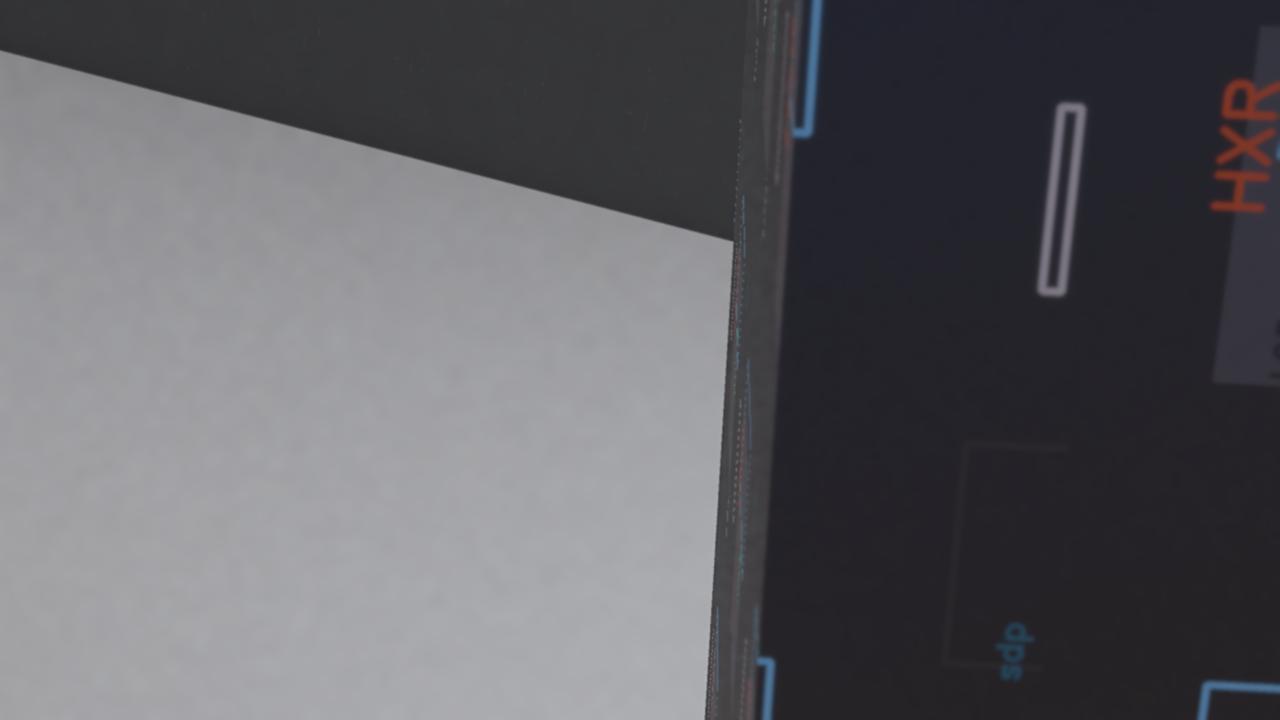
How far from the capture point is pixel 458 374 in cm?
300.4

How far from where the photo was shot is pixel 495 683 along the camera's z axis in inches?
90.17

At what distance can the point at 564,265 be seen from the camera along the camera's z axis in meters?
3.397

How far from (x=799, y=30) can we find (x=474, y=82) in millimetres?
3538

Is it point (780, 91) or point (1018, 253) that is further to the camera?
point (780, 91)

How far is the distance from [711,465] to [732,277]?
237.3cm

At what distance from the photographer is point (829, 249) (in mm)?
221

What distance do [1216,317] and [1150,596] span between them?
0.091ft

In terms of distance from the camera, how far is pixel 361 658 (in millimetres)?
2324

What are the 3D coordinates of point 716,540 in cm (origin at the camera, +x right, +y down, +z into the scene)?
(1.3, 3.1, 43.0)

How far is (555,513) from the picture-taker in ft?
8.674

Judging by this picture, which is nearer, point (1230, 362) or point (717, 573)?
point (1230, 362)

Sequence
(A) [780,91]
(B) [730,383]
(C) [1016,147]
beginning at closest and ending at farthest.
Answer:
1. (C) [1016,147]
2. (A) [780,91]
3. (B) [730,383]

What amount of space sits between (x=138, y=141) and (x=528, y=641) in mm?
1736

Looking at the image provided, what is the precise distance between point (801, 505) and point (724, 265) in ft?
10.506

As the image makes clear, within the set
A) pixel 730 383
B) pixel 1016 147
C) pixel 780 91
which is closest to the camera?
pixel 1016 147

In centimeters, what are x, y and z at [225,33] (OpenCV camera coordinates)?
(-66.0, -52.0, 400.1)

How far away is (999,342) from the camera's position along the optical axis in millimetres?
223

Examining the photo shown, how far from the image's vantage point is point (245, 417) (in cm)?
285.1

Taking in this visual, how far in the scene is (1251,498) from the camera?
22.8 centimetres

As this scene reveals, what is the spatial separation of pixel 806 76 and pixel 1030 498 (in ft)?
0.147

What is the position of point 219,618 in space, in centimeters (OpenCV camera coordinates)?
(-40.0, 24.6, 238.6)
